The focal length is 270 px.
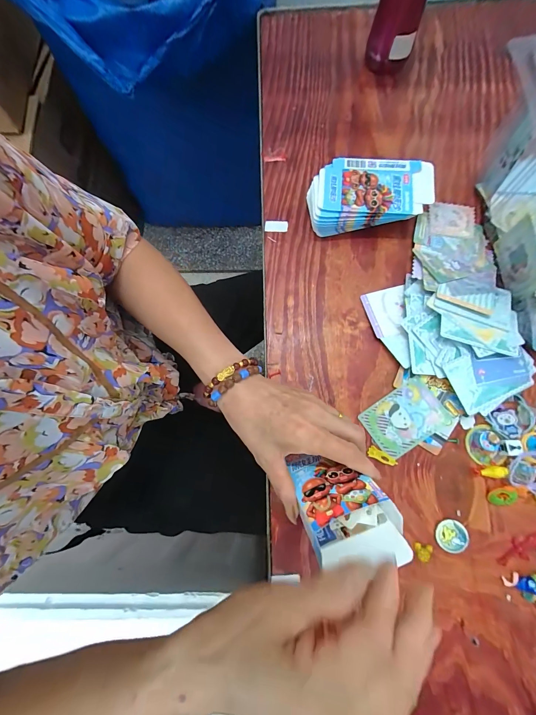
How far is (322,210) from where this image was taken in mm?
349

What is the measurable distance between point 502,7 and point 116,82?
0.715 meters

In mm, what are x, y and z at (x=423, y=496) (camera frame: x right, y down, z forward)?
(173, 155, 301)

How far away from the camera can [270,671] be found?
136 millimetres

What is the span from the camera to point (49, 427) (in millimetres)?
218

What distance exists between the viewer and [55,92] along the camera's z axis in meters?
0.783

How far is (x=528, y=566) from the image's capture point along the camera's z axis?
11.06 inches

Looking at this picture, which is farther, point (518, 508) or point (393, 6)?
point (393, 6)

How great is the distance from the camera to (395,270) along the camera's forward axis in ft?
1.196

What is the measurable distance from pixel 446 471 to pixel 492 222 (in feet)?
1.048

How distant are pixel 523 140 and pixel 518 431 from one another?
323mm

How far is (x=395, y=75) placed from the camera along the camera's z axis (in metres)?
0.448

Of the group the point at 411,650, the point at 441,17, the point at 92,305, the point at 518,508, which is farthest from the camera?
the point at 441,17

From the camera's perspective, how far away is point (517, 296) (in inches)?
12.67

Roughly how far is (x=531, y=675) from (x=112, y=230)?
597 mm

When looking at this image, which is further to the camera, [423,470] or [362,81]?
[362,81]

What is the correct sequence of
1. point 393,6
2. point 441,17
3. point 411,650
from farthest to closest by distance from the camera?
point 441,17, point 393,6, point 411,650

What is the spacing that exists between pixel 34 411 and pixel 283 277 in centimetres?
29.8

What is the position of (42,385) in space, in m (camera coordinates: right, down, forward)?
(-0.167, 0.021, 0.201)

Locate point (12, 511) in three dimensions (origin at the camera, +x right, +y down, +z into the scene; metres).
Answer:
(-0.192, 0.116, 0.203)

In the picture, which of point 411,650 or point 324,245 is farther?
point 324,245

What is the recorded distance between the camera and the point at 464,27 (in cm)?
49.2

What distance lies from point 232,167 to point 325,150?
1.458 feet
